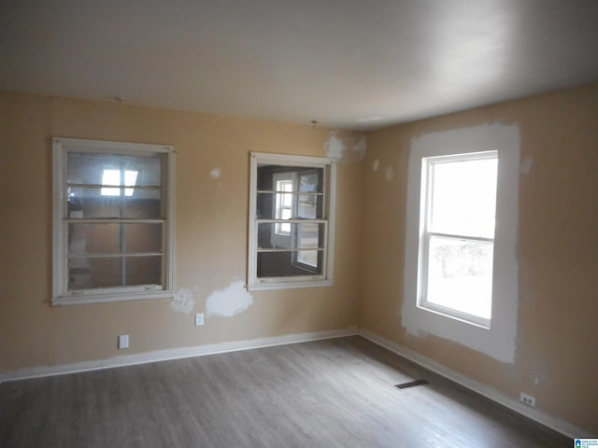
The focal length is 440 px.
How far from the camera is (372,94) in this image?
3486 millimetres

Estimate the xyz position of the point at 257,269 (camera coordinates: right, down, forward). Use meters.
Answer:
(-0.46, 0.50, 4.86)

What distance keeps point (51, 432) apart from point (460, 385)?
10.8ft

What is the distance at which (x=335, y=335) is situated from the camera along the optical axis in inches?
207

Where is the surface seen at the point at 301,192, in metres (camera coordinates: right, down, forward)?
(0.03, -0.36, 5.07)

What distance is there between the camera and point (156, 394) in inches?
142

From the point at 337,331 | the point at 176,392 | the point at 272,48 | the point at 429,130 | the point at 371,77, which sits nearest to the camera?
the point at 272,48

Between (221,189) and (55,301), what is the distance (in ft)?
6.05

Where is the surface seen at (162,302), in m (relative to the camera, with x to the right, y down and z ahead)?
(-1.36, 0.78, 4.33)

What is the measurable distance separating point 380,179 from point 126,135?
9.05ft

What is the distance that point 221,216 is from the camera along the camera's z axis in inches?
180

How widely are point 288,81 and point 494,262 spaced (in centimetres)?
224

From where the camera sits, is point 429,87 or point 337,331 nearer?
point 429,87

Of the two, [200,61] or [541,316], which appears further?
[541,316]

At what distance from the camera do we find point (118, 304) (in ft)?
13.6

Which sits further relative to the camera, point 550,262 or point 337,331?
point 337,331

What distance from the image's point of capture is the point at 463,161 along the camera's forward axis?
4078 mm

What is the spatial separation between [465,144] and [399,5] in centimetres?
230

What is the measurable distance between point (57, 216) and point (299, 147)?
2.52 meters

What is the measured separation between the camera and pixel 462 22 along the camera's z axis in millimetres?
2064

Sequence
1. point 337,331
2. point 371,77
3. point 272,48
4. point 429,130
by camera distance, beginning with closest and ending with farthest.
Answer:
1. point 272,48
2. point 371,77
3. point 429,130
4. point 337,331

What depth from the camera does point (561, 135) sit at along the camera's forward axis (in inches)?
125

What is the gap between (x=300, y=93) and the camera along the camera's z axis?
3529mm
